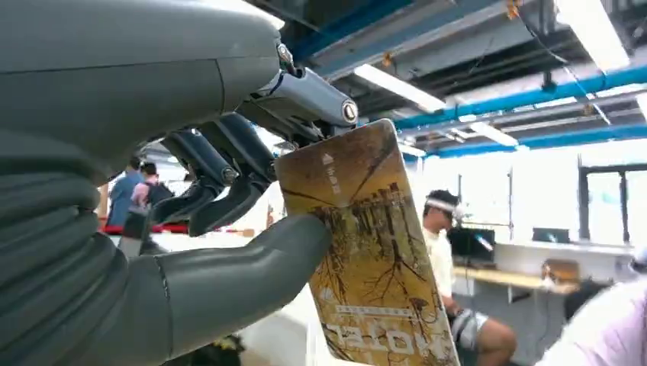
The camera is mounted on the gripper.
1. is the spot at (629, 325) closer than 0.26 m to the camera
no
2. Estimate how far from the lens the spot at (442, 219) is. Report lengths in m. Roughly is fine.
2.2 m
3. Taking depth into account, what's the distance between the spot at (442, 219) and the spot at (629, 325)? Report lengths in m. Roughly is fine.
1.7 m
